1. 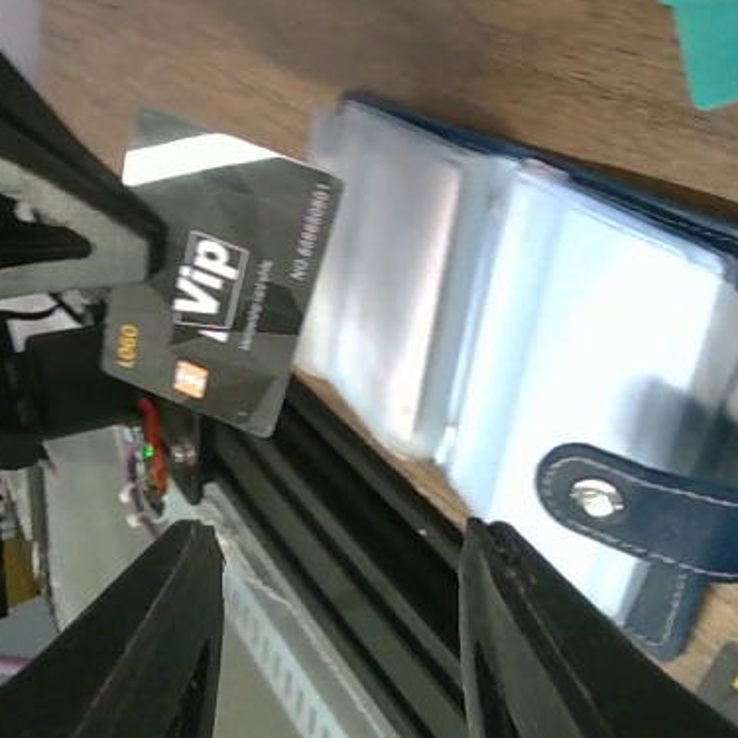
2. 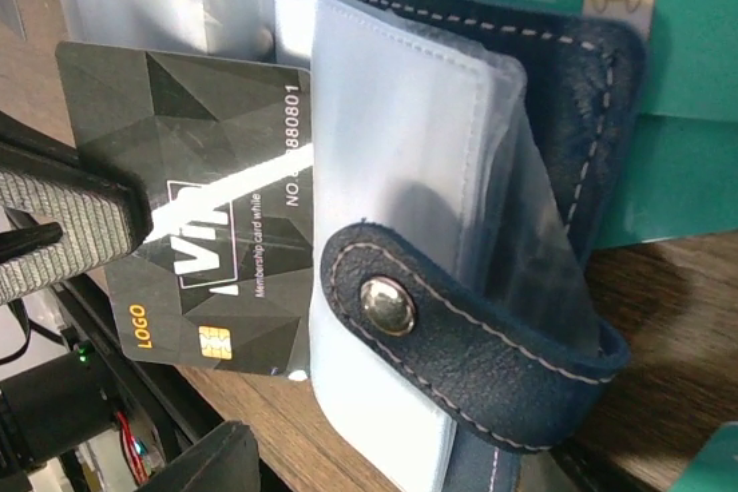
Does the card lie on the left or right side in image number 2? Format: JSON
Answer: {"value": "left"}
